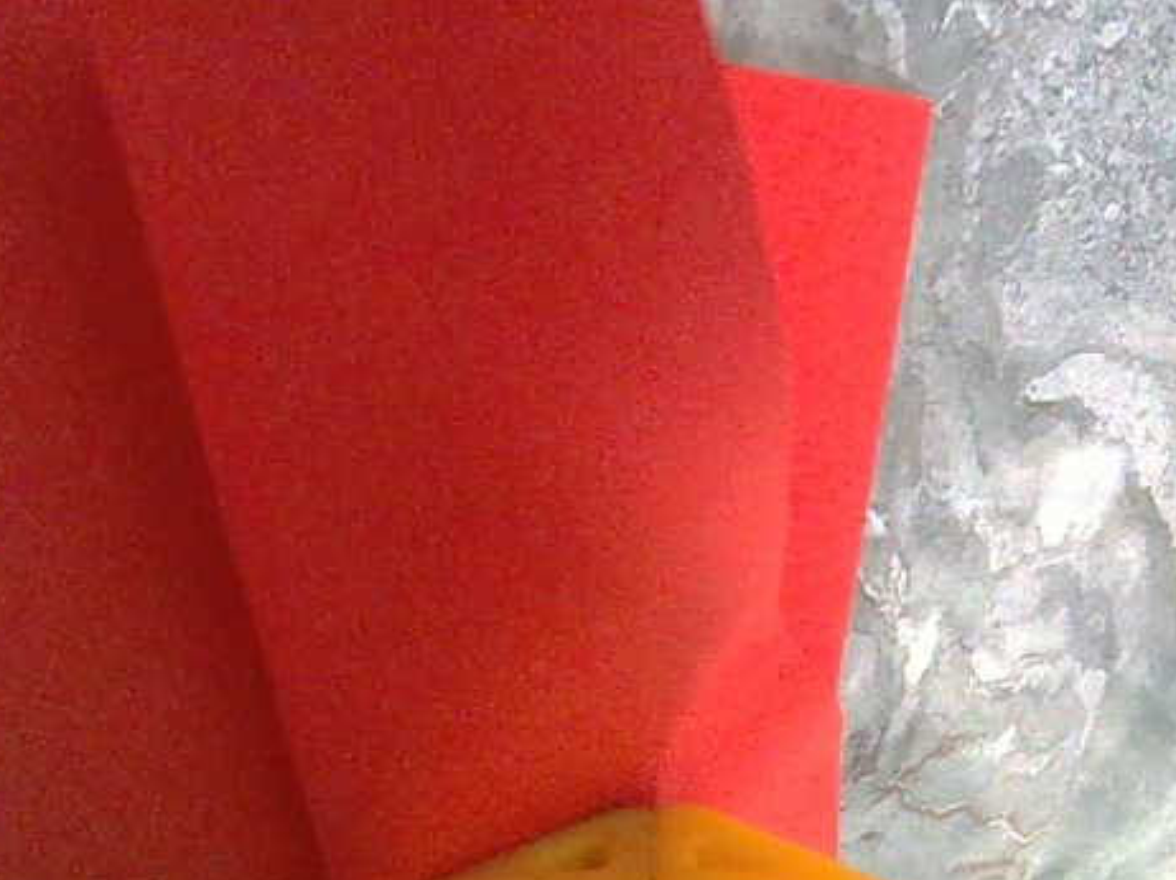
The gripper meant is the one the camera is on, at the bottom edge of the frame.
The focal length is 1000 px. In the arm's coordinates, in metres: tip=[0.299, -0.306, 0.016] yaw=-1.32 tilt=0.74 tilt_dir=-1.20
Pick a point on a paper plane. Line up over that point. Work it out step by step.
Paper plane: at (385, 385)
Spot straight below the gripper: (629, 852)
Gap right in the picture ≈ -0.023 m
Gap up in the picture ≈ 0.051 m
Picture right, in the arm's axes = (cos(yaw), sin(yaw)) = (cos(-1.32), sin(-1.32)) = (0.248, -0.969)
Picture up, in the arm's axes = (-sin(yaw), cos(yaw)) = (0.969, 0.248)
Move = gap right × picture right + gap up × picture up = -0.023 × (0.248, -0.969) + 0.051 × (0.969, 0.248) = (0.044, 0.035) m
Target = tip + move = (0.299, -0.306) + (0.044, 0.035) = (0.343, -0.271) m
Length of the move = √(0.044² + 0.035²) = 0.056 m
Already lined up (within 0.02 m)? 0.056 ≥ 0.02, so no
